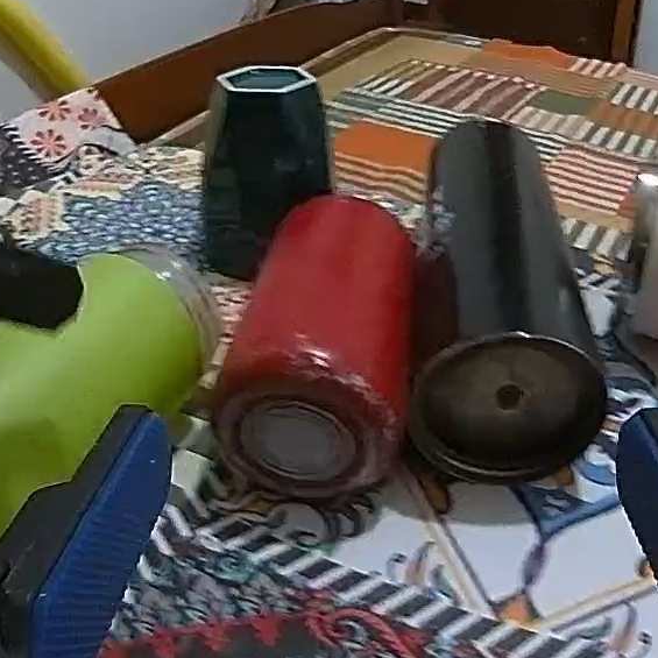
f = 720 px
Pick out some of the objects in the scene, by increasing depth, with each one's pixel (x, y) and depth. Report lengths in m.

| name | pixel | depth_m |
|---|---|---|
| red can | [312, 389] | 0.198 |
| dark green cup | [267, 151] | 0.322 |

